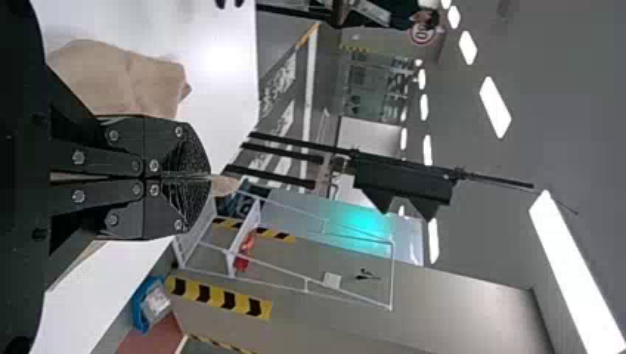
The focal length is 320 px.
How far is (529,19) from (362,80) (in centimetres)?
484.8

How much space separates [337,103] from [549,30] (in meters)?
5.81

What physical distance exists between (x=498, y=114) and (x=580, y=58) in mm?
1170

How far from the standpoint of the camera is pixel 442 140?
555.1cm

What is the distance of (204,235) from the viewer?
103.35 inches

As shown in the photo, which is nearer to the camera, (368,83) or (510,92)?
(510,92)

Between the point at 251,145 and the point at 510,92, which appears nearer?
the point at 251,145

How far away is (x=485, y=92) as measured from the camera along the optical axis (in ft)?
13.03

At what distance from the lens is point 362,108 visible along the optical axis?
8.37m

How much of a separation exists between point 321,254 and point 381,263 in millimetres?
489

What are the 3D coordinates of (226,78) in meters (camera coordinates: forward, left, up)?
(0.825, 0.235, 0.250)

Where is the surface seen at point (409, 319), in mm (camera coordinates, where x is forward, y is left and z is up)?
(2220, -640, -1002)

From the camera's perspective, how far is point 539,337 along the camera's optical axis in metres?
2.19

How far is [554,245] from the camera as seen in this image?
2.27 metres

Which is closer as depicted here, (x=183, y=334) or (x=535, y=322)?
(x=535, y=322)

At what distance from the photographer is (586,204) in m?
2.12

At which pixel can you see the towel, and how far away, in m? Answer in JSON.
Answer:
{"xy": [124, 78], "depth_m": 0.486}

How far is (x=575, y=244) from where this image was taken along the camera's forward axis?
81.39 inches
